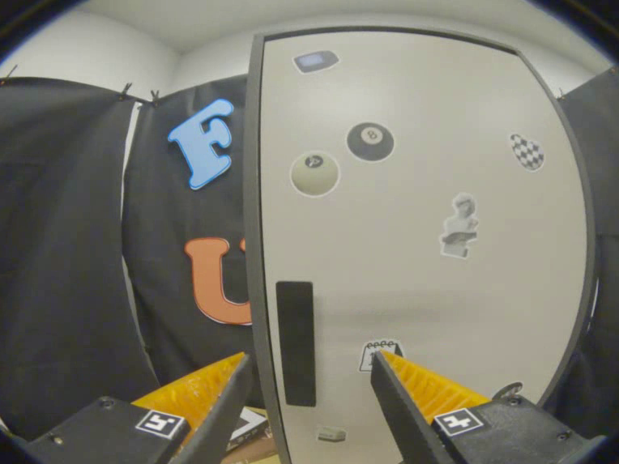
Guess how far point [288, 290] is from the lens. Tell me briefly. In camera coordinates, point [288, 290] has a depth of 23.2 cm.
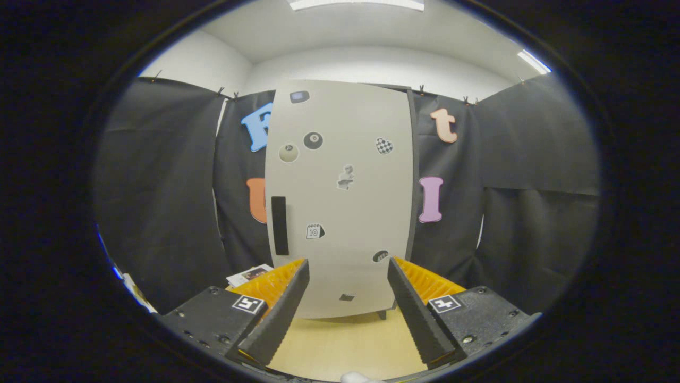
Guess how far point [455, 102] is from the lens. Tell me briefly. In camera coordinates, point [455, 102] has a depth of 83.3 cm.
